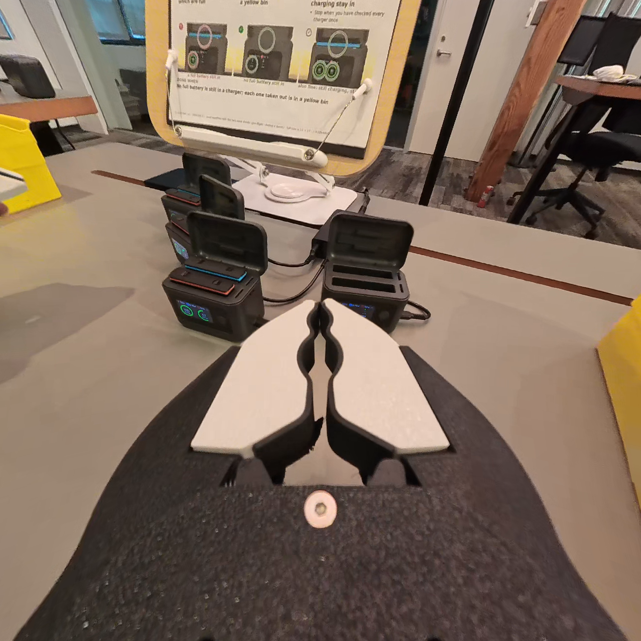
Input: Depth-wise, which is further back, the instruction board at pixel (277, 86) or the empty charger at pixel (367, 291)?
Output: The instruction board is further.
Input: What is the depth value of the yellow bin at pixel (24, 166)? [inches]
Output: The depth is 15.3 in.
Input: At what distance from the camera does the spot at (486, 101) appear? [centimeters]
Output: It's 284.2 cm away.
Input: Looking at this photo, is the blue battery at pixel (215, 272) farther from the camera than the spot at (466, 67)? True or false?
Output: False.
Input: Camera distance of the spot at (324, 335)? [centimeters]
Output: Estimated at 12.2 cm.
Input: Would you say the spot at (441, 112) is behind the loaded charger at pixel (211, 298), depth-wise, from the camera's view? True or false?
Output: True.
